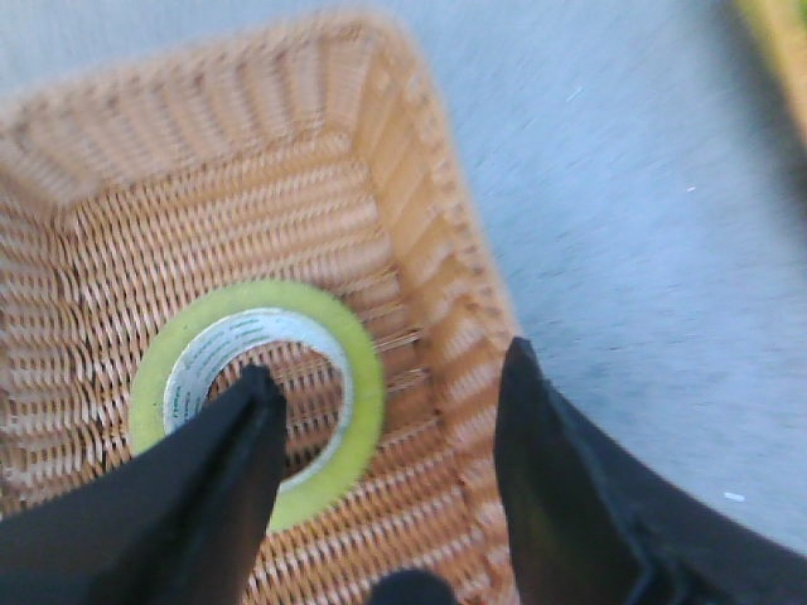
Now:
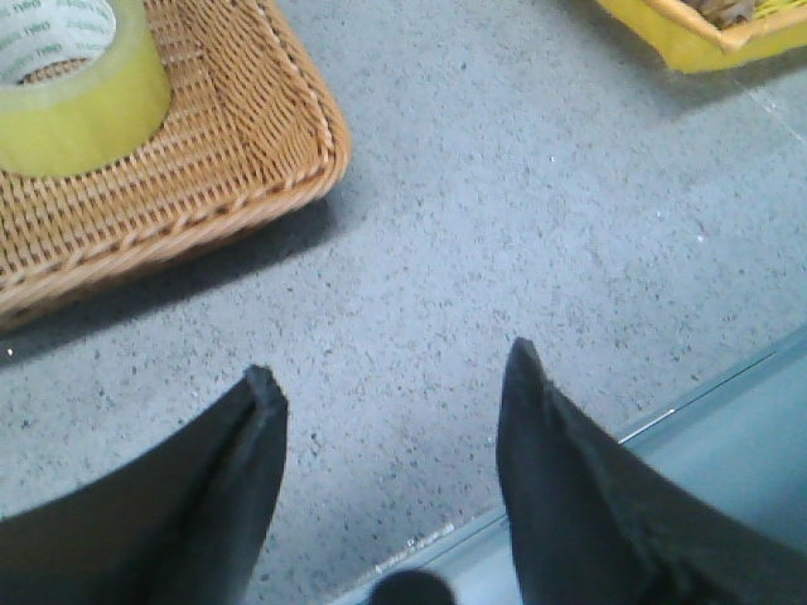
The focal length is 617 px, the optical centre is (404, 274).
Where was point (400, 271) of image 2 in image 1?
out of view
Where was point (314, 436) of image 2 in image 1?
out of view
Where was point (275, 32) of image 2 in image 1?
hidden
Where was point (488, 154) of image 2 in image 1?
hidden
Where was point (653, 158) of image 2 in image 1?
out of view
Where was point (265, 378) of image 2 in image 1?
on the gripper
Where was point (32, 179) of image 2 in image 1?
hidden
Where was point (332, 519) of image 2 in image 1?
out of view
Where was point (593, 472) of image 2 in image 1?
on the gripper
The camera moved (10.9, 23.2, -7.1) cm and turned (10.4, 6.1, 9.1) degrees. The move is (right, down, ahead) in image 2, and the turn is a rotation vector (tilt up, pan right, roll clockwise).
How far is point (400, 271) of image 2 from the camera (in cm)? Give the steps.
In image 1: out of view, so can't triangulate
Estimated depth ≈ 32.7 cm
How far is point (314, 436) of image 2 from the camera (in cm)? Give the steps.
In image 1: out of view, so can't triangulate
Estimated depth ≈ 28.1 cm
